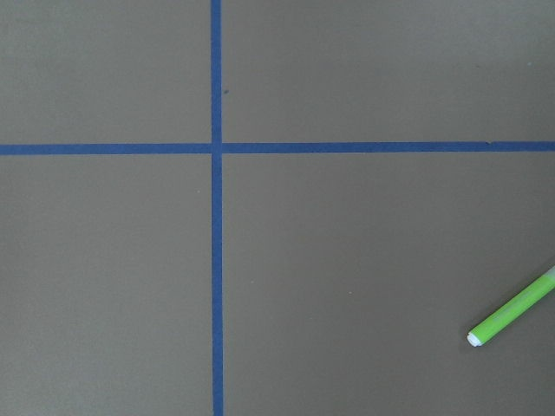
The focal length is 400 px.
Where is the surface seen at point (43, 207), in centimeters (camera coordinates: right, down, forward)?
(-22.4, -0.2, 38.5)

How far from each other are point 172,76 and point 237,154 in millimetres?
98

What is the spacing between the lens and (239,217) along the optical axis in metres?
0.390

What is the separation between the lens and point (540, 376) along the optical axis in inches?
15.55

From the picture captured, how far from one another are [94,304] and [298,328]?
0.648ft

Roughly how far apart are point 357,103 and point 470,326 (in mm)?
245

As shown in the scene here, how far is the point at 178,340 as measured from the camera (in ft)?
1.268

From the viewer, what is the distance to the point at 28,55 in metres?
0.386

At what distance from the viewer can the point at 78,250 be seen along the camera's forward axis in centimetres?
38.5

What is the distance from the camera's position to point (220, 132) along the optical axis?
39.0cm

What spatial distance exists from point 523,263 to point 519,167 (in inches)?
3.75

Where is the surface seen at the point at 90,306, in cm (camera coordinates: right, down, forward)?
(-17.9, 9.2, 38.5)

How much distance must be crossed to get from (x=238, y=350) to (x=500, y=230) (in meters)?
0.282

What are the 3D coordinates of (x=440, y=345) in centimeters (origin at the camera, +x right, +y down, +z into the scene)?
(15.9, 13.3, 39.3)

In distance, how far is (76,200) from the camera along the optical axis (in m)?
0.386

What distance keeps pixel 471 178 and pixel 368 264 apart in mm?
133

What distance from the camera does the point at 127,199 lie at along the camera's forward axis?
0.387 metres

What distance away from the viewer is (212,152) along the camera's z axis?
15.34 inches
